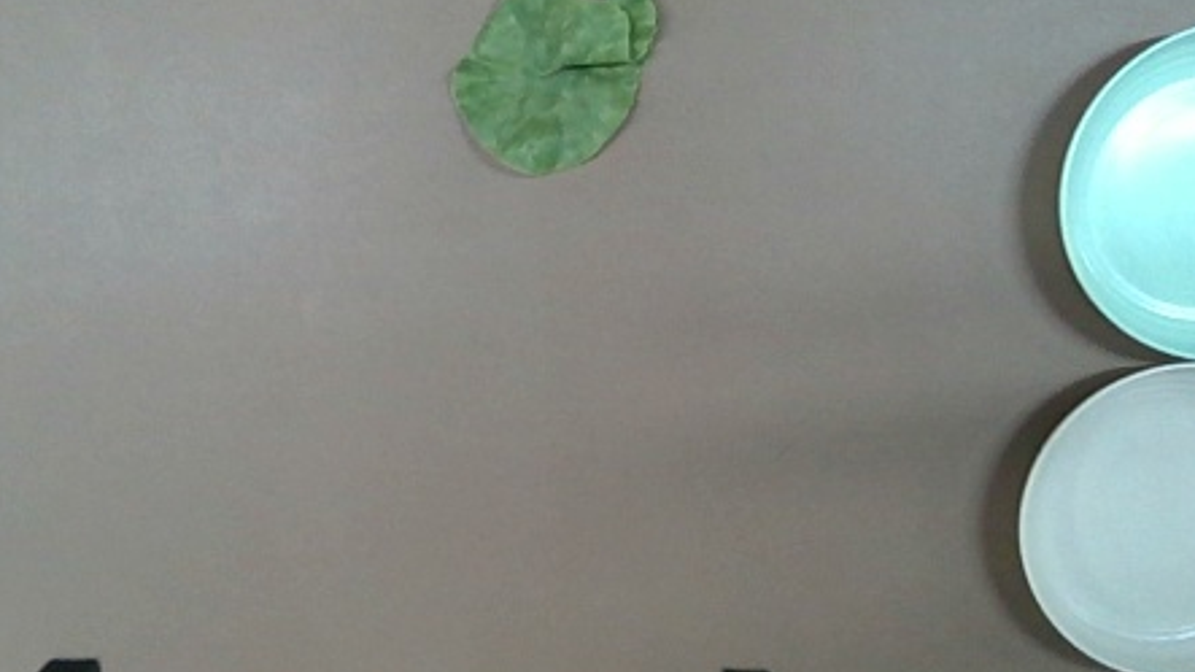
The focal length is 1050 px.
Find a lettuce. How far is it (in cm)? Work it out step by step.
Location: (557, 79)
Opposite edges: (497, 7), (637, 98)
Size in pixels = sqrt((637 - 497)**2 + (98 - 7)**2) = 167 px
Actual size ~ 10.2 cm
Depth = focal length * actual size / size in pixels = 1050 * 10.2 / 167 = 64.1 cm
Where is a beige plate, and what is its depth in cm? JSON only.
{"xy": [1180, 522], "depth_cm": 64.1}
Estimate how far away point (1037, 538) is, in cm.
63.9
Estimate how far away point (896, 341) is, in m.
0.648
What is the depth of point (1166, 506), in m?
0.641
